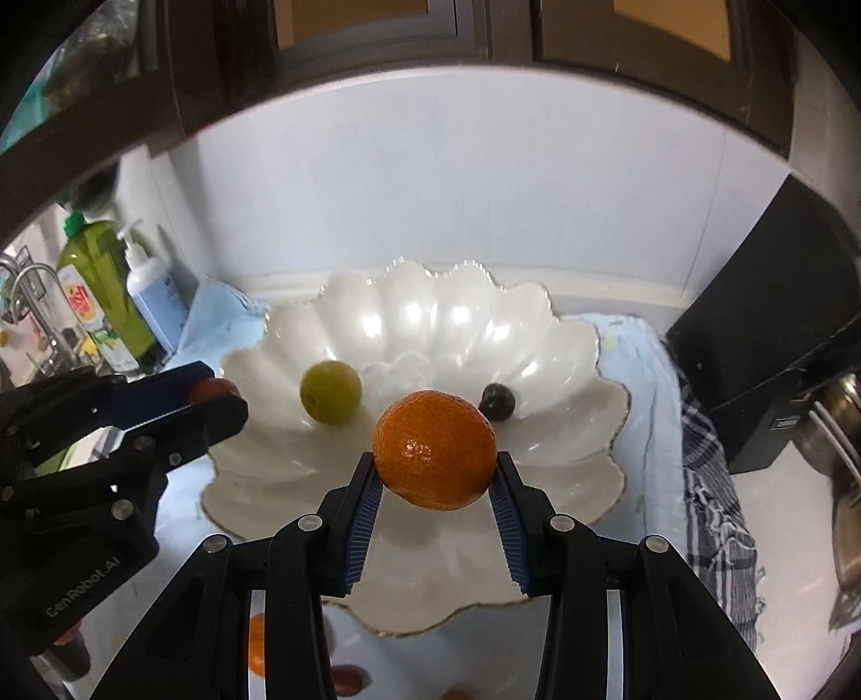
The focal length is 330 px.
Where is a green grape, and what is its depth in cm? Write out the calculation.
Pixel: (330, 391)
Edge pixels: (327, 424), (334, 360)
Apparent size = √((334 − 327)² + (424 − 360)²) = 64 px
Actual size ≈ 4.8 cm
Depth = focal length × actual size ÷ apparent size = 330 × 4.8 ÷ 64 = 24.8 cm
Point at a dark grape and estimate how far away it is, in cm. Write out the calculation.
Pixel: (498, 401)
Edge pixels: (481, 398), (514, 408)
Apparent size = √((514 − 481)² + (408 − 398)²) = 34 px
Actual size ≈ 2.5 cm
Depth = focal length × actual size ÷ apparent size = 330 × 2.5 ÷ 34 = 24.3 cm
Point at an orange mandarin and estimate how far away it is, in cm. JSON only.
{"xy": [435, 450], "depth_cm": 9.9}
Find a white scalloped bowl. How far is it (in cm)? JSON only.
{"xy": [538, 431], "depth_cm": 22.4}
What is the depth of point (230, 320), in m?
0.35
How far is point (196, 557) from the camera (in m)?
0.06
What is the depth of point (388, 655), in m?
0.14
